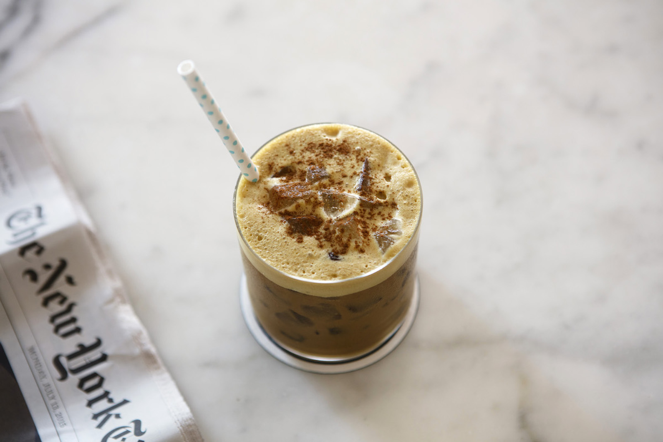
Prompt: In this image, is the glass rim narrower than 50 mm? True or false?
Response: false

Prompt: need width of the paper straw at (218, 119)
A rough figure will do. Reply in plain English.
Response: A gripper closing on the paper straw at (218, 119) needs an opening of about 7 mm.

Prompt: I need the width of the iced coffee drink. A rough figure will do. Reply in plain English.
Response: Edge to edge, the iced coffee drink spans 82 mm.

